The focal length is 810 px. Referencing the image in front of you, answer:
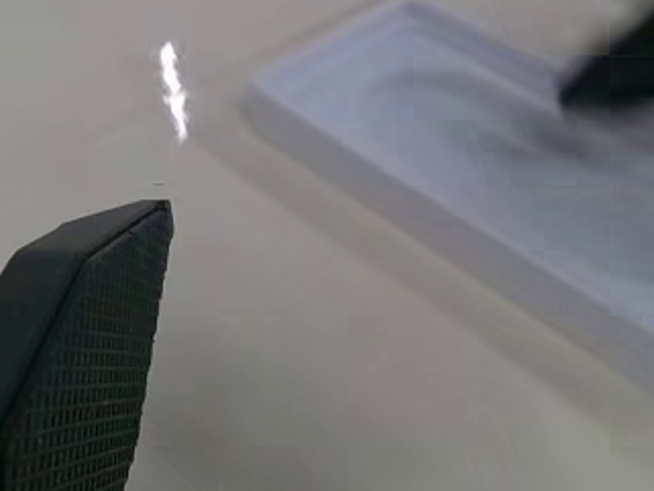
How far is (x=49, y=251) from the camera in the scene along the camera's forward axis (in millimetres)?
78

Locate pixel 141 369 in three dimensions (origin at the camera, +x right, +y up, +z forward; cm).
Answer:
(-2.1, -1.4, 9.1)

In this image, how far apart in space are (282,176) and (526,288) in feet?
0.283

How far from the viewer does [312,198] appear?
0.840 ft

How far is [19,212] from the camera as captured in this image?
0.803 feet

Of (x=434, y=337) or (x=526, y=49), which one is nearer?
(x=434, y=337)

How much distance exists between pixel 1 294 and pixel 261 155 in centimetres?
19.8

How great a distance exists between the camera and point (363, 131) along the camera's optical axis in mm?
274

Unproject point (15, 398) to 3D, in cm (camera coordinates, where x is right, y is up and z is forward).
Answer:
(-2.4, -1.2, 6.3)

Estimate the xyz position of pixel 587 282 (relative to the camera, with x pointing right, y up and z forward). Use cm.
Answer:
(7.6, -1.1, 23.4)

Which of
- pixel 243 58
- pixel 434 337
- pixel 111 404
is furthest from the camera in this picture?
pixel 243 58

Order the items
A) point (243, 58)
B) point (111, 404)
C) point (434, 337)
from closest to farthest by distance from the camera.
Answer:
point (111, 404)
point (434, 337)
point (243, 58)

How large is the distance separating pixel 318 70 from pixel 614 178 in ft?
0.372

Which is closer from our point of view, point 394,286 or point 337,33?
point 394,286

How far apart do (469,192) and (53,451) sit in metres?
0.204

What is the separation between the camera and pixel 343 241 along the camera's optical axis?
0.244m

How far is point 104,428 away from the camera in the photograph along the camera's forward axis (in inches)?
3.13

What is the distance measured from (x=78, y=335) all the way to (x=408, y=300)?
165 millimetres

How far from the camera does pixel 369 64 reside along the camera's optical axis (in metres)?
0.304

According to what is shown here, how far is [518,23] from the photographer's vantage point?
0.332m

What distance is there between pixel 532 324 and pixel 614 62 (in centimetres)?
8.4

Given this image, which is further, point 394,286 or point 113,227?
point 394,286

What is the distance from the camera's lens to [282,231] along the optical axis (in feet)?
0.805
